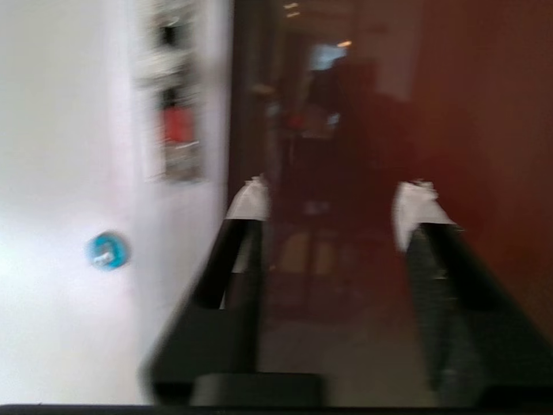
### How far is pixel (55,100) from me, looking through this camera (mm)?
445

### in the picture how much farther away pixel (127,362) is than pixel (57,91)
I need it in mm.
81

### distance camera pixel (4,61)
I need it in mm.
441

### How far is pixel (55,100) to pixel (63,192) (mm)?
109

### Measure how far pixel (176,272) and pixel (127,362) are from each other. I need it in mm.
169

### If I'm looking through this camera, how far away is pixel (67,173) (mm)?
466

